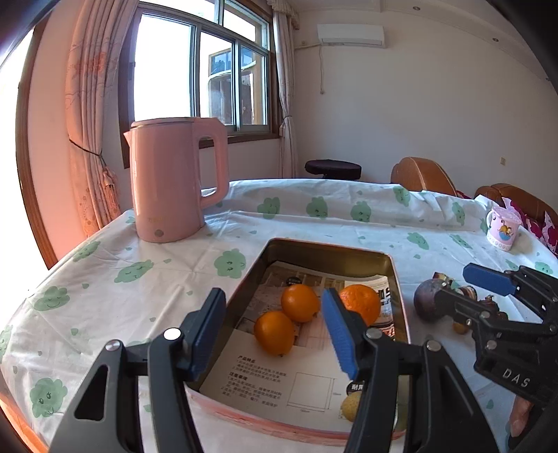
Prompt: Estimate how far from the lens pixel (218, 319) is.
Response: 3.8 inches.

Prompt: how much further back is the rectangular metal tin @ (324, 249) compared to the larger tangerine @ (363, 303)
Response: 2.9 inches.

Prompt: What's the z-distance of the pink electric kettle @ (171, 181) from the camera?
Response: 12.5 inches.

